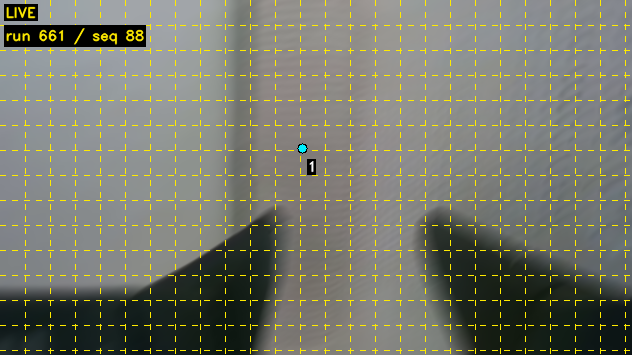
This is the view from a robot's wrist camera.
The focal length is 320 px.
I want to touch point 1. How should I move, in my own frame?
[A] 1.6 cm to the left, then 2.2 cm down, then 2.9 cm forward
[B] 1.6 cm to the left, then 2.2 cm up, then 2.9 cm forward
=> [B]
